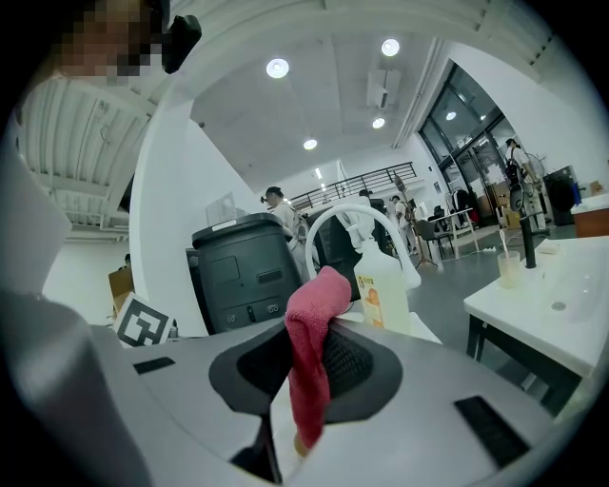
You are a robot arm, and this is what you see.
### Give the depth of the point at (354, 176) relative to the camera. Measure in mm. A rough figure will do.
around 5738 millimetres

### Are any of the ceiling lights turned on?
Yes, several are on.

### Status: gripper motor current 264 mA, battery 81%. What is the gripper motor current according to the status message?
The gripper motor current is 264 mA.

### The point at (282, 315) to the cloth located at (309, 361), how far, in mm? A rough figure will do.
around 675 millimetres

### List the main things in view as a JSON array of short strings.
["pink cloth", "gripper", "white bottle", "large dark bin or machine", "black and white marker", "white table", "cup", "people", "ceiling lights", "railing", "windows"]

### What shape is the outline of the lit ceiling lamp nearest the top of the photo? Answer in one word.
Round

### I wonder if the point at (250, 170) is further away from the camera than the point at (282, 315). Reply YES or NO.
YES

### Compare the depth of the point at (389, 322) and the cloth located at (309, 361); which is closer to the camera?
the cloth located at (309, 361)

